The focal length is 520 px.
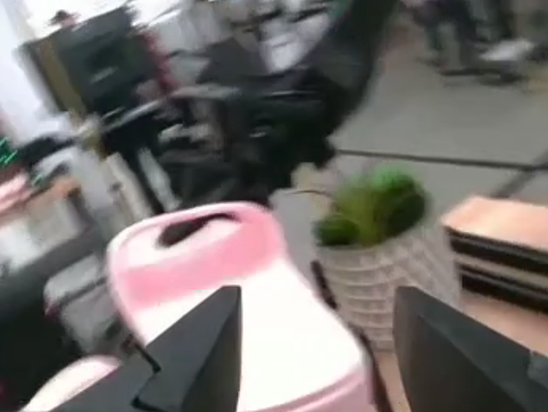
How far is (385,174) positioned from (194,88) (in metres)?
0.212

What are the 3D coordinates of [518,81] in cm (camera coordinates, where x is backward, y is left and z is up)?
(-371.6, -176.5, 89.2)

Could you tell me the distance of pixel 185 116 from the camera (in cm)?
42.4

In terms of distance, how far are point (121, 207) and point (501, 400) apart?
3.053 metres

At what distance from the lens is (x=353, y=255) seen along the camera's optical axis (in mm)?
492

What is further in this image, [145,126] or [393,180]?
[145,126]

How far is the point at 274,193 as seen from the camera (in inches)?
17.92

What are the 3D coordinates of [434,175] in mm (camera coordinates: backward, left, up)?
(-3021, -942, 175)

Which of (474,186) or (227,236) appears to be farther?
(474,186)

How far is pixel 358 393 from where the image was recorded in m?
0.186

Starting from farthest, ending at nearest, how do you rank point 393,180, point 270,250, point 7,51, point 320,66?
1. point 7,51
2. point 393,180
3. point 320,66
4. point 270,250

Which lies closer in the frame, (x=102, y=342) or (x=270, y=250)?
(x=270, y=250)

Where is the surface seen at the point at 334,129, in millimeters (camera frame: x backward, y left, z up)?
(-440, -51, 64)

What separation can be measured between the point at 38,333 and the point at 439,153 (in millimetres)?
2481

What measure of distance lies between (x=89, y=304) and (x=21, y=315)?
1.228 feet

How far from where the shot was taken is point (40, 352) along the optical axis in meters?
2.517

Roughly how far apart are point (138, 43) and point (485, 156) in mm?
1992

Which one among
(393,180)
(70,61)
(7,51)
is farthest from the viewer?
(7,51)

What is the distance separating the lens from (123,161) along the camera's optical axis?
116.81 inches

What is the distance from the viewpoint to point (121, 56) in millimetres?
2710

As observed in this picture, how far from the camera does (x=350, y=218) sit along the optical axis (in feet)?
1.665

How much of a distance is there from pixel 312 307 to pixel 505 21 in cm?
424.5

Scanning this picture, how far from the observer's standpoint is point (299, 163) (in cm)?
46.9
